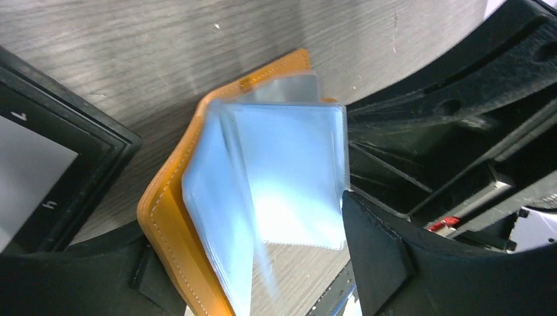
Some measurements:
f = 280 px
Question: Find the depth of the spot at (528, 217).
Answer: About 37.2 centimetres.

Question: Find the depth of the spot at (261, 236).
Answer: About 15.6 centimetres.

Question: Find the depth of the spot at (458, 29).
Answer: About 42.4 centimetres.

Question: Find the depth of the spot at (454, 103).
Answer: About 11.6 centimetres.

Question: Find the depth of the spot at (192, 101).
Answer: About 13.9 centimetres.

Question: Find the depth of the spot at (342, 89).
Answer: About 23.6 centimetres.

